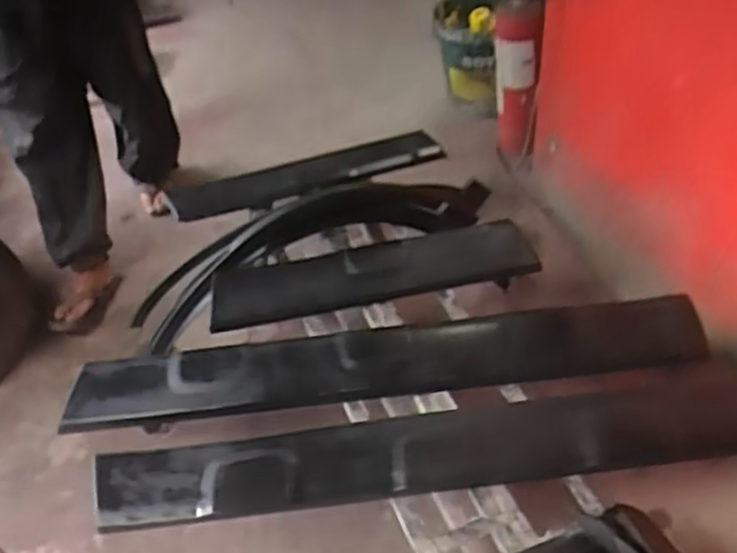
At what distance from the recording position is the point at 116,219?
7.065 ft

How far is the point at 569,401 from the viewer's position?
3.635 ft

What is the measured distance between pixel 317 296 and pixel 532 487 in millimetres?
485

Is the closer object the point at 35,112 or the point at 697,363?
the point at 697,363

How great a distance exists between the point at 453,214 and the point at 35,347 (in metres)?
1.013

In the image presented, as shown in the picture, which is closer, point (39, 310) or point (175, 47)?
point (39, 310)

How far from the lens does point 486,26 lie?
205.0cm

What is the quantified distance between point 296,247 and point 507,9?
911 millimetres

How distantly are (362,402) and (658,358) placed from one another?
1.539 feet

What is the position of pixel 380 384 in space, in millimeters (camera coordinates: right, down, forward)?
(18, 170, 1145)

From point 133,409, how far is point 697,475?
3.221 ft

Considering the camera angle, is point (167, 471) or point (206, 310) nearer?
point (167, 471)

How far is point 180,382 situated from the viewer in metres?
1.160

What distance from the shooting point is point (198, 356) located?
1.180 metres

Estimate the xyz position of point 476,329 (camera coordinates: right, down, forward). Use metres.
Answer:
(0.177, 0.088, 1.197)

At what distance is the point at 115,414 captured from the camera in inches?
44.75

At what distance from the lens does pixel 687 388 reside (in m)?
1.097

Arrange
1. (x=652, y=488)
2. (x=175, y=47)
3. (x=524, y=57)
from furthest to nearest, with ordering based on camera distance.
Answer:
1. (x=175, y=47)
2. (x=524, y=57)
3. (x=652, y=488)

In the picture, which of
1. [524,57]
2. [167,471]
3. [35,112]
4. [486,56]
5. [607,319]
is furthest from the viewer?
[486,56]

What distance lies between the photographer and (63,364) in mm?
1677

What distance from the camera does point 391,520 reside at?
4.208 feet

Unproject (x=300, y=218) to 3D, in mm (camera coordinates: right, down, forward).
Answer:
(-128, -109, 1363)

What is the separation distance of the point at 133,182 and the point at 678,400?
1600mm
